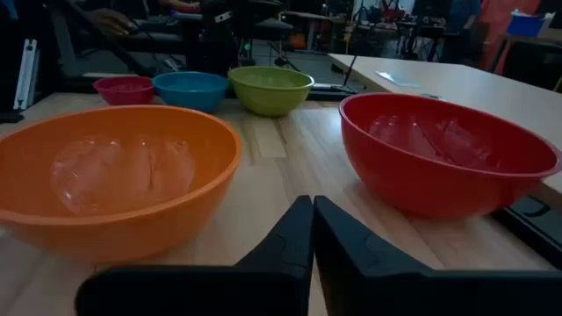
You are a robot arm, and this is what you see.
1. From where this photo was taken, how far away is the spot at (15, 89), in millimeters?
Roughly 560 mm.
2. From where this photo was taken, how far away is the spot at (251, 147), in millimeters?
Roughly 502 mm.
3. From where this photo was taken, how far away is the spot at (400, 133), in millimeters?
Roughly 455 mm.
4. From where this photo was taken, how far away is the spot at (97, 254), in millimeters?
Roughly 199 mm.
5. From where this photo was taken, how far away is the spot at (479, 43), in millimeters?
Roughly 3833 mm.
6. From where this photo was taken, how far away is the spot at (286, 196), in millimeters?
Roughly 388 mm.
